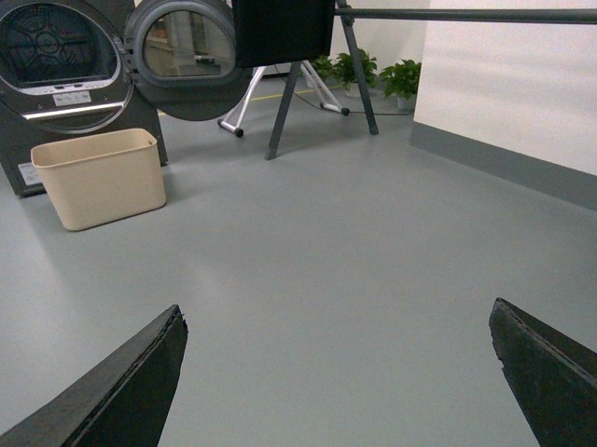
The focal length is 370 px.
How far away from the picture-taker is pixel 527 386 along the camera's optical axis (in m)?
0.085

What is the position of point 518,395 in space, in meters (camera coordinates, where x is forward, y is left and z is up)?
(0.088, -0.053, -0.040)

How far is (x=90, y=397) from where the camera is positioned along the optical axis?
6.7cm

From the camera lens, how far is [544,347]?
79 mm

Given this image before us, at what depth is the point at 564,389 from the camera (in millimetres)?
75

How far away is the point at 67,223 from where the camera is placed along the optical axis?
116.7 cm

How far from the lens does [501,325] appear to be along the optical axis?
9.4 centimetres

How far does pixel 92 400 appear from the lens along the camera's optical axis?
66 millimetres

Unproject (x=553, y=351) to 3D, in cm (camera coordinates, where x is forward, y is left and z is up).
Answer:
(7.7, -5.3, -2.6)

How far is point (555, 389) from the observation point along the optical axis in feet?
0.254

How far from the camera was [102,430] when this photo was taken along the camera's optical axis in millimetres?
65
